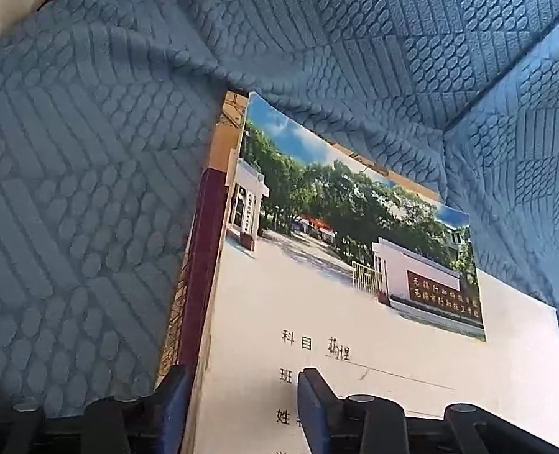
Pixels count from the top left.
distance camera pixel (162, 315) 21.1 centimeters
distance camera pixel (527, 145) 44.7 centimeters
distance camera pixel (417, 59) 41.8 centimeters
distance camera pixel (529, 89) 39.7 centimeters
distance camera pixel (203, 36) 34.7 centimeters
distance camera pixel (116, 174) 23.8 centimeters
